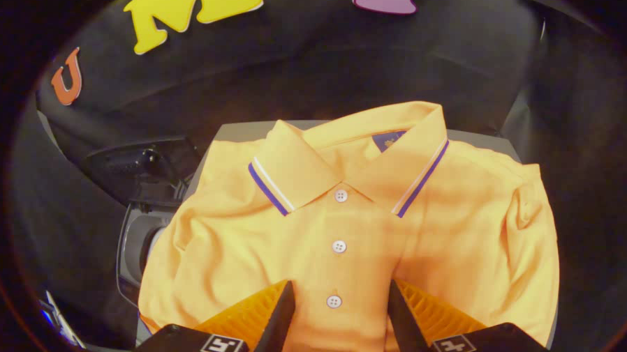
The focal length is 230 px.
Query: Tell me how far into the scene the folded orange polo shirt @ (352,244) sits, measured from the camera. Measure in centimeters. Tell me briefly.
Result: About 12.4 cm from the camera.
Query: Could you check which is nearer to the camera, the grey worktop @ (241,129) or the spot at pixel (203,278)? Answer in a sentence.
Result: The spot at pixel (203,278) is the nearer one.
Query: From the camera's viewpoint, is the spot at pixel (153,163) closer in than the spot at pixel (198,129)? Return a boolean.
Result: true
